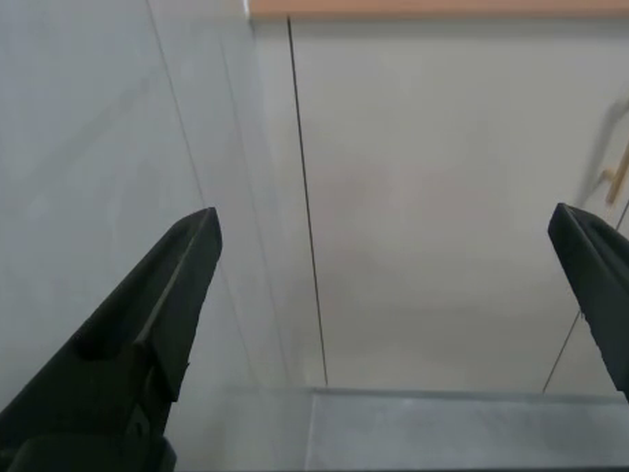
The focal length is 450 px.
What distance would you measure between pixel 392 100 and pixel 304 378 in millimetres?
522

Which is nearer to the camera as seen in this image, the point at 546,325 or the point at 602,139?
the point at 602,139

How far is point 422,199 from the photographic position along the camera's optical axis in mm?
468

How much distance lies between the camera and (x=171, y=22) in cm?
27.2

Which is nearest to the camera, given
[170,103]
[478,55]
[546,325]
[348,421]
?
[170,103]

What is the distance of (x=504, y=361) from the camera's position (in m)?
0.659

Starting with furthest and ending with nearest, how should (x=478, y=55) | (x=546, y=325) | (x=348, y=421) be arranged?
(x=348, y=421)
(x=546, y=325)
(x=478, y=55)

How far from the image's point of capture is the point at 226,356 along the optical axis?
38.8 centimetres

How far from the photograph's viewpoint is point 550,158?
0.417 metres

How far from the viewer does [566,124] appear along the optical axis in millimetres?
395

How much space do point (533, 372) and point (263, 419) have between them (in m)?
0.433

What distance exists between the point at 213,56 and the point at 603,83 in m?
0.329

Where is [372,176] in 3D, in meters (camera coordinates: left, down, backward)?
(-0.060, -0.062, -0.460)

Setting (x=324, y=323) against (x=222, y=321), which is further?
(x=324, y=323)

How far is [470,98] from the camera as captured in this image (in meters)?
0.392

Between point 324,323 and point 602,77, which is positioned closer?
point 602,77

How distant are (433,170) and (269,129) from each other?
17.5 centimetres

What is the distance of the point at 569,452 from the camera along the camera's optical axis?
781 millimetres

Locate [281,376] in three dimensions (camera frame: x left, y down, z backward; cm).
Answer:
(4.3, 18.6, -59.2)

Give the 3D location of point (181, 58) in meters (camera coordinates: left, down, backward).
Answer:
(0.082, -0.111, -0.287)

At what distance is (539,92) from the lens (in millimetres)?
381

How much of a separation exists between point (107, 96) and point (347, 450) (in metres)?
0.765

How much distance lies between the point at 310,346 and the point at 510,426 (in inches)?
17.57
